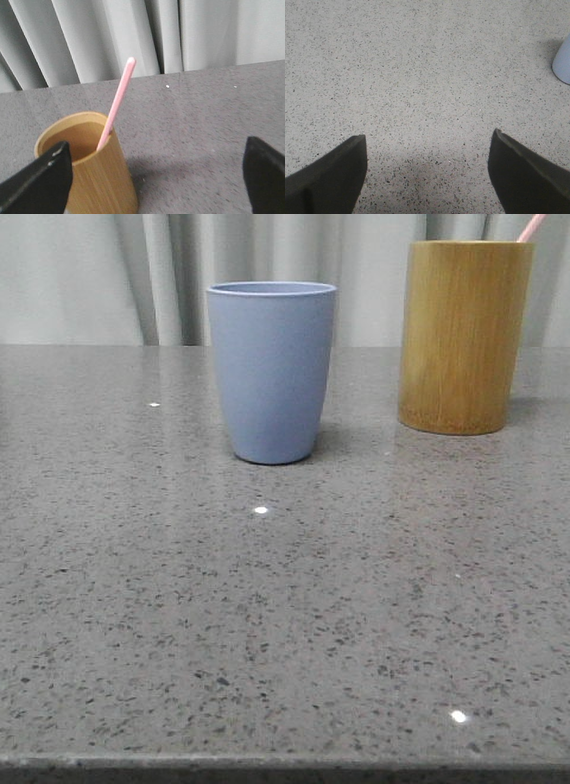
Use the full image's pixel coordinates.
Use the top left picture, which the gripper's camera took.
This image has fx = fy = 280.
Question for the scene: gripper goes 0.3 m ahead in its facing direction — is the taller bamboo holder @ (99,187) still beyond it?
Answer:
no
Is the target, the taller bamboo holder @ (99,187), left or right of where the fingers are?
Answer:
left
